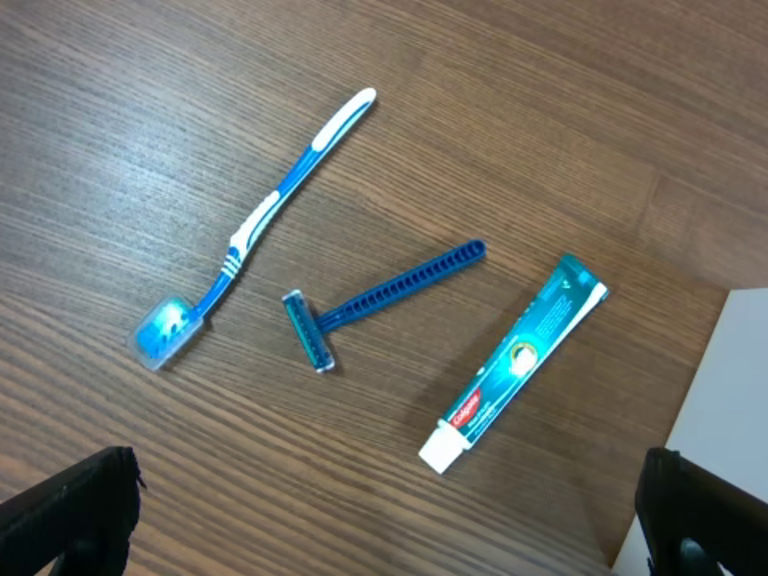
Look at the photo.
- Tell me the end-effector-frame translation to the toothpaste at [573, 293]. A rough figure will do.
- right 10 cm; down 6 cm; forward 19 cm
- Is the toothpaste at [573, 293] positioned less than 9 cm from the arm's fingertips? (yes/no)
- no
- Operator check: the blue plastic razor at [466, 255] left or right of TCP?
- right
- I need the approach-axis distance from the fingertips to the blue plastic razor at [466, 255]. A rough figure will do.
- 20 cm
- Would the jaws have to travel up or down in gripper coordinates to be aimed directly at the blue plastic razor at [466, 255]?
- down
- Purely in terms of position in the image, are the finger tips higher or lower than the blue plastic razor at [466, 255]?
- lower
